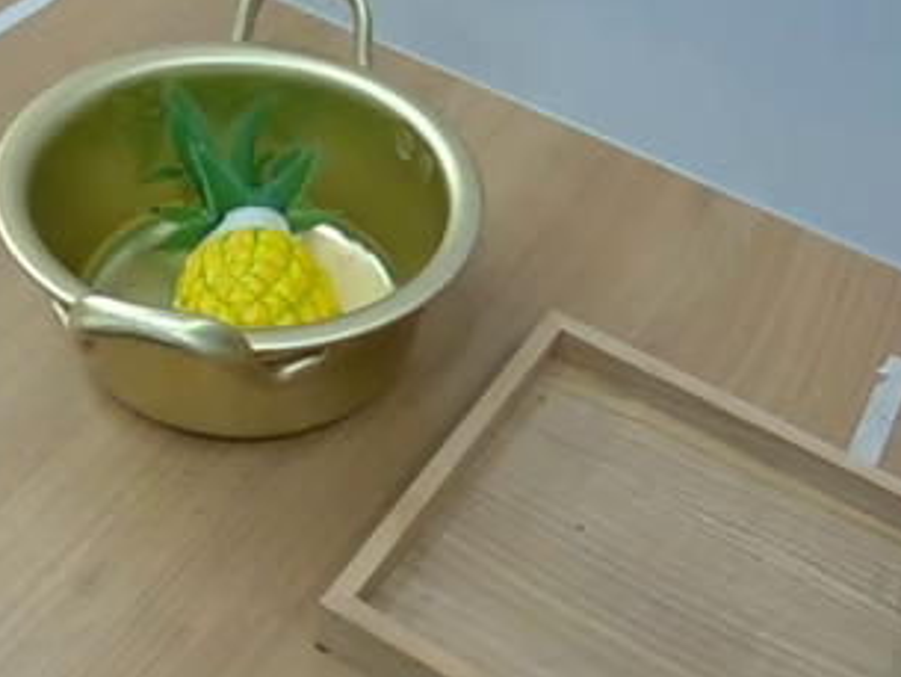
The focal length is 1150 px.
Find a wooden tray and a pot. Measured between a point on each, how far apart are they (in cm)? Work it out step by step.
Wooden tray: pixel (630, 577), depth ≈ 38.6 cm
Pot: pixel (72, 172), depth ≈ 41.9 cm
Offset in the image plane ≈ 24.7 cm
Depth offset = 41.9 - 38.6 = 3.3 cm
Total distance = √(offset in the image plane² + depth offset²) = √(24.7² + 3.3²) = 24.9 cm
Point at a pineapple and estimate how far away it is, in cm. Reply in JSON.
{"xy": [249, 273], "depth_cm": 38.4}
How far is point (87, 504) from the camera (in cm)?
38.7
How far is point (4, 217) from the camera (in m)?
0.36
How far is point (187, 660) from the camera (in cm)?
35.5
